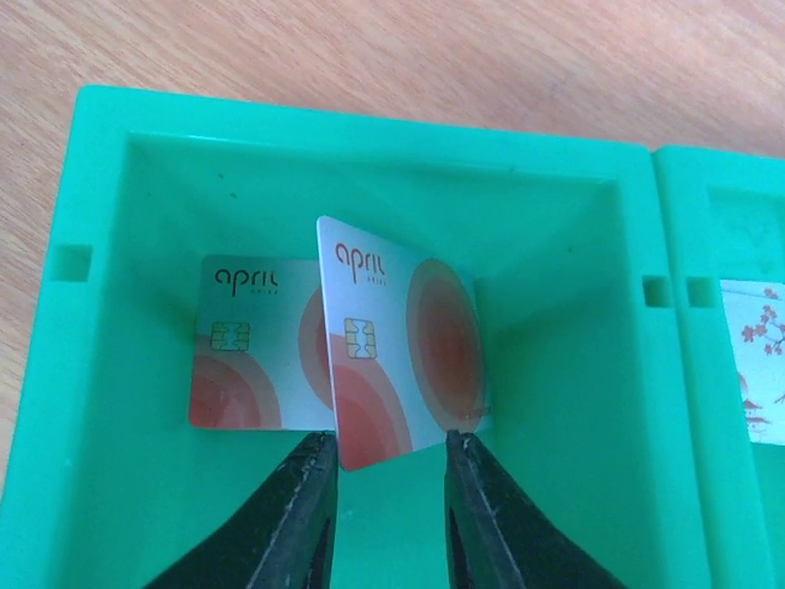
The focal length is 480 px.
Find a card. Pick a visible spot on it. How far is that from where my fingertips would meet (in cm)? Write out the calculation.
Where the fingertips would meet: pixel (391, 461), depth ≈ 9.5 cm
Card: pixel (407, 368), depth ≈ 11.7 cm
Ahead = object depth - fingertip depth = 11.7 - 9.5 = 2.2 cm
Right of the fingertips ≈ 0.4 cm
Down from the fingertips ≈ -1.5 cm
Straight-line distance = √(ahead² + right² + down²) = √(2.2² + 0.4² + (-1.5)²) = 2.7 cm
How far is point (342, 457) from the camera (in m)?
0.091
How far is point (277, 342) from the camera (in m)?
0.153
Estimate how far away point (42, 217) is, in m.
0.157
